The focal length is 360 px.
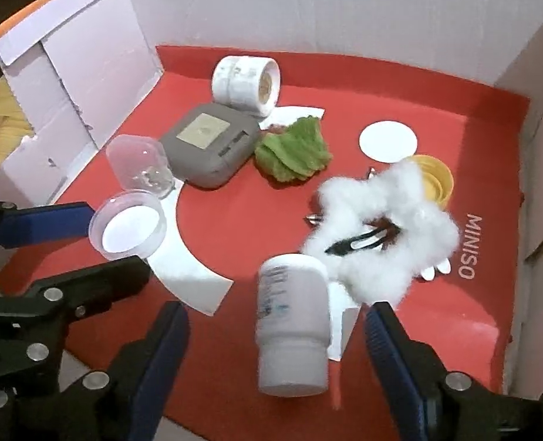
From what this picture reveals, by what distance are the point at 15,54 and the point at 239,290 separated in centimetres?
17.6

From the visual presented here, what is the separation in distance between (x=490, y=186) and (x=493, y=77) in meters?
0.060

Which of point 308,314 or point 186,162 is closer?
point 308,314

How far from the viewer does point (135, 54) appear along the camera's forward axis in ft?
0.776

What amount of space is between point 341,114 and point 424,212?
0.312ft

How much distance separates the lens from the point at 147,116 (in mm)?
238

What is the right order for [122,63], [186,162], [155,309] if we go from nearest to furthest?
1. [155,309]
2. [186,162]
3. [122,63]

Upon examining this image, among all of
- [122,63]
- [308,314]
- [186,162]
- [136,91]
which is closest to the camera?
[308,314]

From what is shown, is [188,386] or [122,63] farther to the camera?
[122,63]

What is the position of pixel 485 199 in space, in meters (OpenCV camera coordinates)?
(0.105, -0.010, 0.156)

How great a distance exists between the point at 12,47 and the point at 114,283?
143 millimetres

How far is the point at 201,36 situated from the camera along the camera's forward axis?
224 millimetres

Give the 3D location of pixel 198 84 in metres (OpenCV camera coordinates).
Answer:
(-0.054, -0.099, 0.248)

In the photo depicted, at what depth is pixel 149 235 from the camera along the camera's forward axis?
0.542 feet

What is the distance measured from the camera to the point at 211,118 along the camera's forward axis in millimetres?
193

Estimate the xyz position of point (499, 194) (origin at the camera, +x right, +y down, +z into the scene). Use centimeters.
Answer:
(11.4, -1.3, 15.6)

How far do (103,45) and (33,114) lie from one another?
2.69 inches

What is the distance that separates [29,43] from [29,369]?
0.174 meters

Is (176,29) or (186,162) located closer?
(186,162)

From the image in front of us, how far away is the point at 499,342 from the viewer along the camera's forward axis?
0.117 metres

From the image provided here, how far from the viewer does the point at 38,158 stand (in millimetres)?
190

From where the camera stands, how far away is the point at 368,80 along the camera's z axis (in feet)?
0.654

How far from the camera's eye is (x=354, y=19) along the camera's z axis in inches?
6.88
